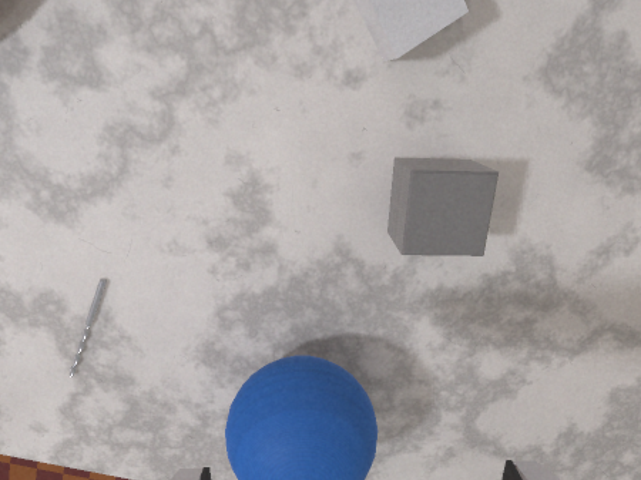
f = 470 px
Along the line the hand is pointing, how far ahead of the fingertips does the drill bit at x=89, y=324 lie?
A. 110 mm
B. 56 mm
A.
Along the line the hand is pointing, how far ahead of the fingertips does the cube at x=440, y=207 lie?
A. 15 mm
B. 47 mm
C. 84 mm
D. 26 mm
C.
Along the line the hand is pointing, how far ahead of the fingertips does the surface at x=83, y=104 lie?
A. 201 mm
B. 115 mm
B.
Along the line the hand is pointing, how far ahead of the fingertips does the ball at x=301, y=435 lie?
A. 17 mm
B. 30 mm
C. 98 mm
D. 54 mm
D.
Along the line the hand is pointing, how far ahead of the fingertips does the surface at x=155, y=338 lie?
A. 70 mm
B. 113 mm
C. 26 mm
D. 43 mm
B.
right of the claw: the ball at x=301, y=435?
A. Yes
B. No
B.
